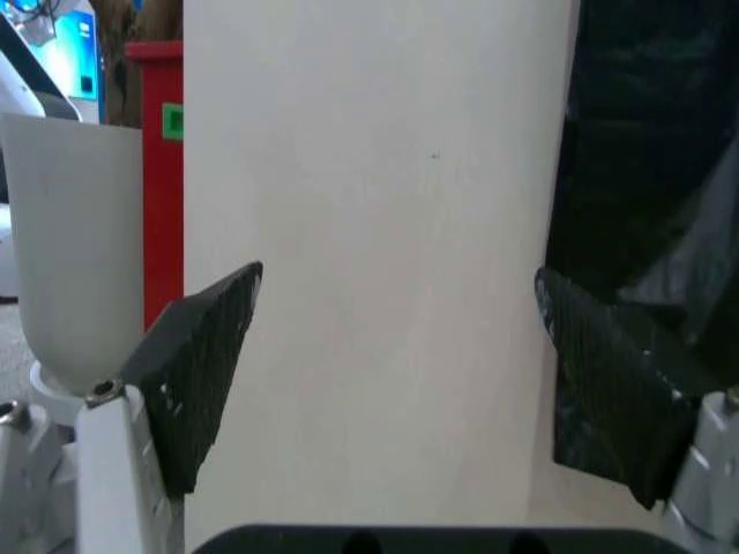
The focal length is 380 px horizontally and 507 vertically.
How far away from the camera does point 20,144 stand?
613mm

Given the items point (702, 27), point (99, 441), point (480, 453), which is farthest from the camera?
point (480, 453)

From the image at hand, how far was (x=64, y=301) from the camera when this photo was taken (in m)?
0.659

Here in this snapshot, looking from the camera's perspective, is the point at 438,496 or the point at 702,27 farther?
the point at 438,496

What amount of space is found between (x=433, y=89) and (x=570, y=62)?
4.90 inches

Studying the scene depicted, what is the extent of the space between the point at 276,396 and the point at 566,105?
1.221 feet

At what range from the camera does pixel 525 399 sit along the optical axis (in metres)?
0.388

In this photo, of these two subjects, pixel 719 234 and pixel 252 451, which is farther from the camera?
pixel 252 451

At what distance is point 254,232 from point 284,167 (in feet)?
0.208

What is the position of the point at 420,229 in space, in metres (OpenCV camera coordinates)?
(0.055, -0.038, 0.382)

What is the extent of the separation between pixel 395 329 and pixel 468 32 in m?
0.229

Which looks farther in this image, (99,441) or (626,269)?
(626,269)

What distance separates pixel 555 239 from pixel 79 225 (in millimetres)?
729

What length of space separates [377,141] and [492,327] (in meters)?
0.184

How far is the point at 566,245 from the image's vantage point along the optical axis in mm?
344

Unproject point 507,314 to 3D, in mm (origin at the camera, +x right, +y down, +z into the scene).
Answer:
(143, 27, 379)

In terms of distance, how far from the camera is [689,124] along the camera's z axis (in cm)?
29.8

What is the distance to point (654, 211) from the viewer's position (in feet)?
1.025

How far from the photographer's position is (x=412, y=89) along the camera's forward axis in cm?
36.5

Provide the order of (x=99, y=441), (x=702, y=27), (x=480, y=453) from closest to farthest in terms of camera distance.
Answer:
(x=99, y=441) < (x=702, y=27) < (x=480, y=453)

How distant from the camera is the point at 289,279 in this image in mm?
410

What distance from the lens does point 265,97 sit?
0.387 m

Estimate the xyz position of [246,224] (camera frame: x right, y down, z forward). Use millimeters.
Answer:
(-132, -45, 409)
